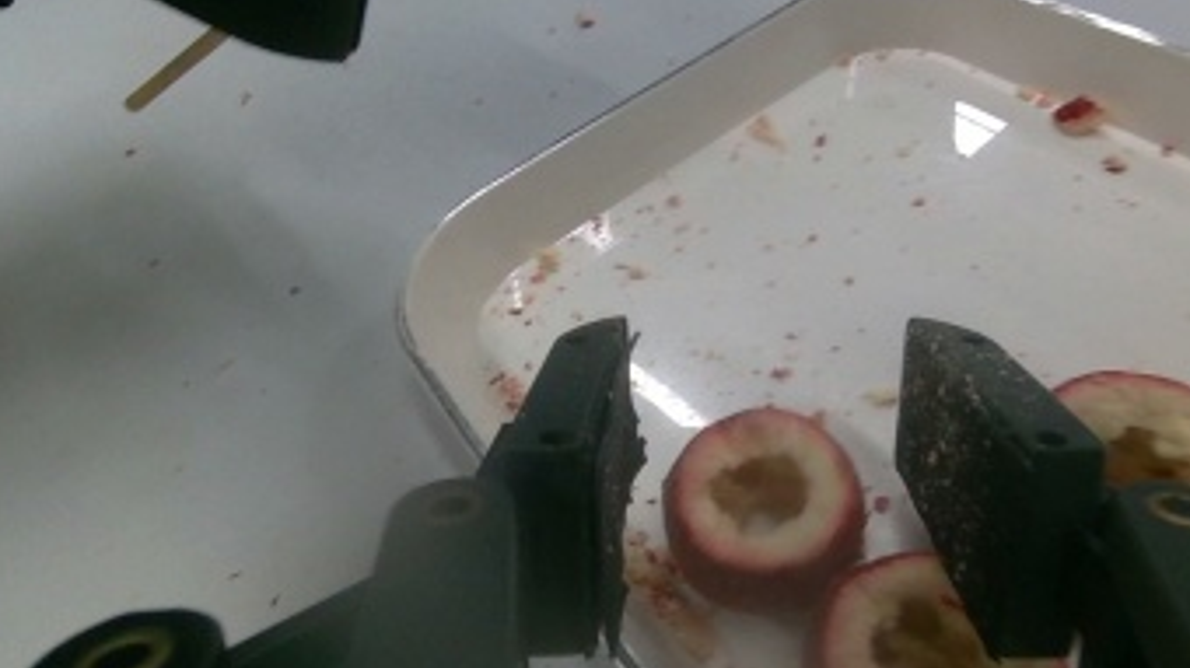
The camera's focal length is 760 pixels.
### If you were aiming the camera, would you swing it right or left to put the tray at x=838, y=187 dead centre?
right

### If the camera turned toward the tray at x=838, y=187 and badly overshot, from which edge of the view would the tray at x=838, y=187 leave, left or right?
left

